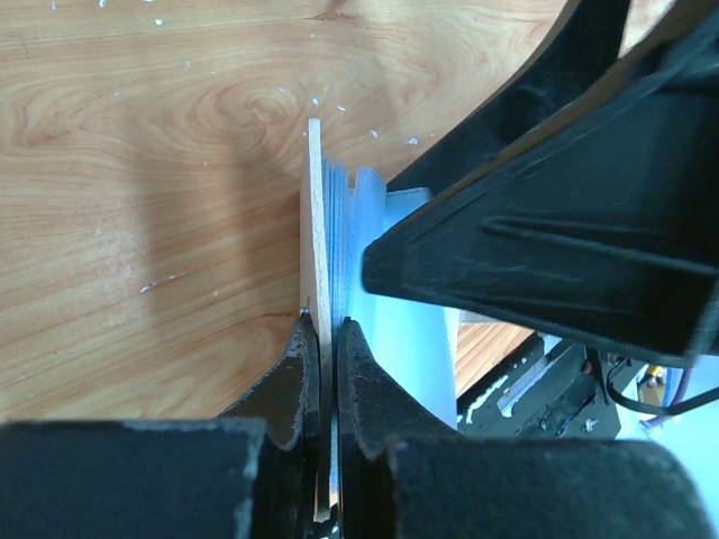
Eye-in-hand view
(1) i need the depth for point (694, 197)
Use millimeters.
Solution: 109 mm
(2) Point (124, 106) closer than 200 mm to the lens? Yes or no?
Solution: Yes
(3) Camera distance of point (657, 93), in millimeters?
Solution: 100 mm
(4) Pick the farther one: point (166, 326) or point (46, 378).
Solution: Point (166, 326)
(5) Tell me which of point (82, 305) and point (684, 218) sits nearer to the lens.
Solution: Point (684, 218)
